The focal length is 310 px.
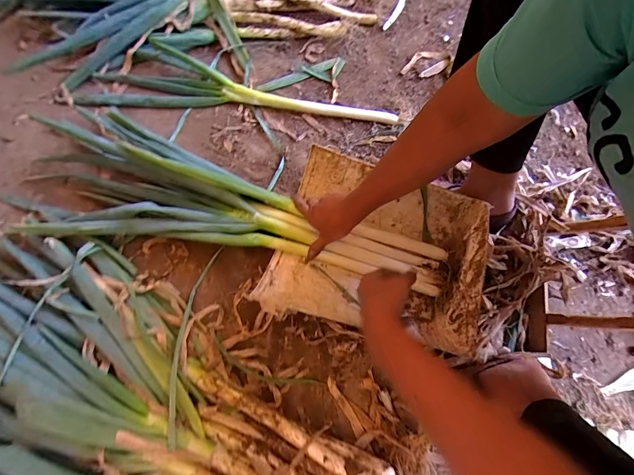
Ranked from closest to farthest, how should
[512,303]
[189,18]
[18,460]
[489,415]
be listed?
1. [489,415]
2. [18,460]
3. [512,303]
4. [189,18]

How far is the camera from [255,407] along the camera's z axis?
1.587ft

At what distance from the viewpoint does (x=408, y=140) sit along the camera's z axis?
37.2 cm

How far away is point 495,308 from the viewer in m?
0.547

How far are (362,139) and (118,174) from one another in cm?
50.1

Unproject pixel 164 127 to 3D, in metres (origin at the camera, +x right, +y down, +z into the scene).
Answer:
(-0.334, -0.243, 0.690)

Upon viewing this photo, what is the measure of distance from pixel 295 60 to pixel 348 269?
530 millimetres

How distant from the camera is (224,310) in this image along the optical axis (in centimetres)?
58.0

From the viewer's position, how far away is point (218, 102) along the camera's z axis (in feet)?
2.328

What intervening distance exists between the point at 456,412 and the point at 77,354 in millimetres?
538

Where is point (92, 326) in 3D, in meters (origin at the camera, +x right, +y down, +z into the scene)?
(-0.359, 0.143, 0.502)

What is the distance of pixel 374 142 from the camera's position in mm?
684

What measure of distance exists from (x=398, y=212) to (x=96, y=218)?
1.809 ft

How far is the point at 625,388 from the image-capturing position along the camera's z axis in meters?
0.543

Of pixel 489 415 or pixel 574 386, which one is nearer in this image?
pixel 489 415

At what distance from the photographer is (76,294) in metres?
0.529

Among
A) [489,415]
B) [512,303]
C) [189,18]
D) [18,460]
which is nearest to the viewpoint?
[489,415]

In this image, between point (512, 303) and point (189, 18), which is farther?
point (189, 18)

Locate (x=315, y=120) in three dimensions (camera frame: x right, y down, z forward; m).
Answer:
(-0.004, -0.261, 0.704)

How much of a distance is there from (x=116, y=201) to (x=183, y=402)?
1.310 feet

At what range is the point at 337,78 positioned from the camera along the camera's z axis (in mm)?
729

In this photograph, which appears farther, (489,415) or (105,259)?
(105,259)

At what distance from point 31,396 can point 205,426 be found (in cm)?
24.3
